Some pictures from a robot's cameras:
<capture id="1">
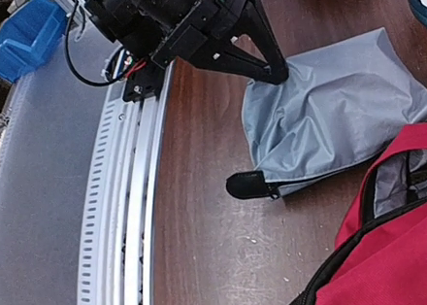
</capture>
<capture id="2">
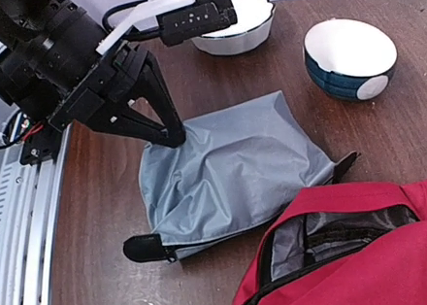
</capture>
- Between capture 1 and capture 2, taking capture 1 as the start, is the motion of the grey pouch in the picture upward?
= no
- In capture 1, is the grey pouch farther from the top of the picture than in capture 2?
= no
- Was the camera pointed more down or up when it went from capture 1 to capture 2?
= up
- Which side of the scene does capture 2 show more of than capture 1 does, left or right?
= right
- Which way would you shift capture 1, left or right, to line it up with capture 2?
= left
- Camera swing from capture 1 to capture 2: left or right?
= right
